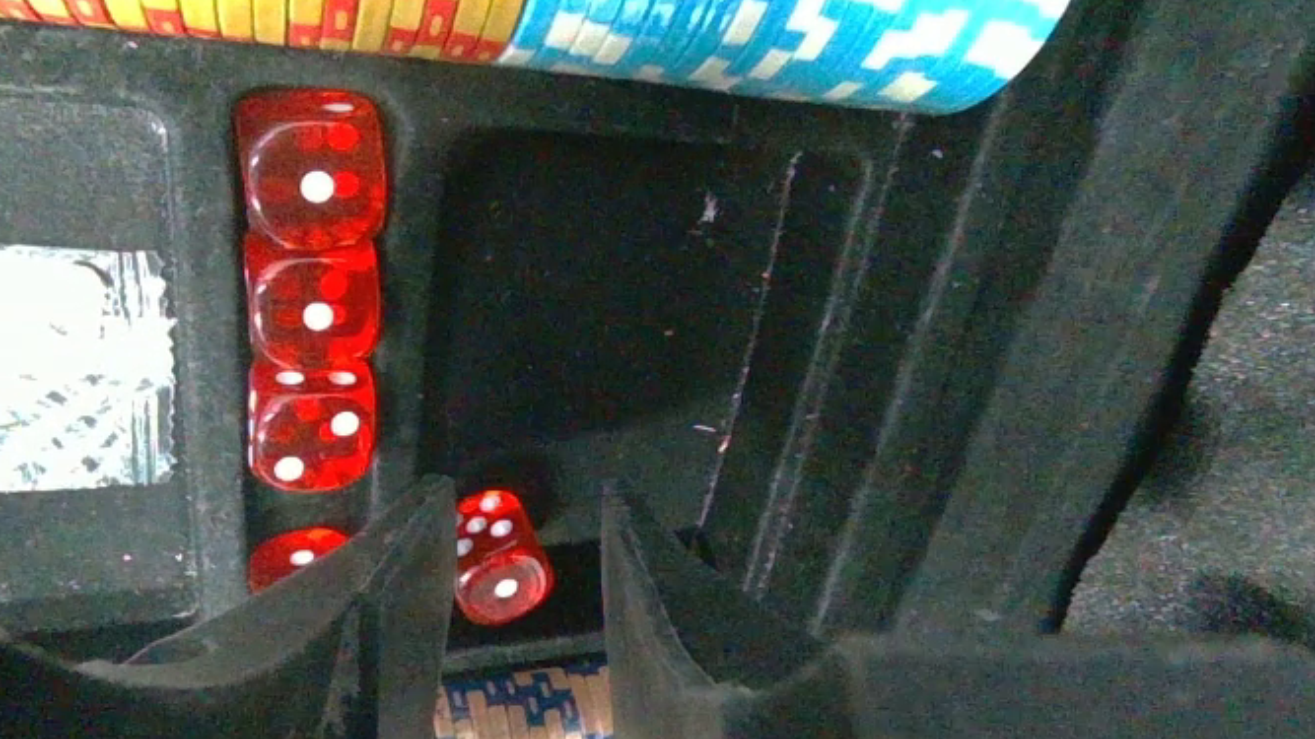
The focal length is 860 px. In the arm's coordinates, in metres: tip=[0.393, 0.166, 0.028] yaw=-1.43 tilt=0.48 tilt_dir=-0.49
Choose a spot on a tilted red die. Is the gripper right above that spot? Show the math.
Tilted red die: pixel (503, 562)
Where the gripper would land: (508, 456)
Error right in the picture ~ -0.005 m
Error up in the picture ~ -0.012 m
Picture right, in the arm's axes = (cos(yaw), sin(yaw)) = (cos(-1.43), sin(-1.43)) = (0.140, -0.990)
Picture up, in the arm's axes = (-sin(yaw), cos(yaw)) = (0.990, 0.140)
Move = error right * picture right + error up * picture up = -0.005 * (0.140, -0.990) + (-0.012) * (0.990, 0.140) = (-0.013, 0.003) m
New position = tip + move = (0.393, 0.166) + (-0.013, 0.003) = (0.380, 0.169) m
Distance to move = sqrt((-0.013)**2 + 0.003**2) = 0.013 m
Lined up (within 0.02 m)? 0.013 < 0.02, so yes
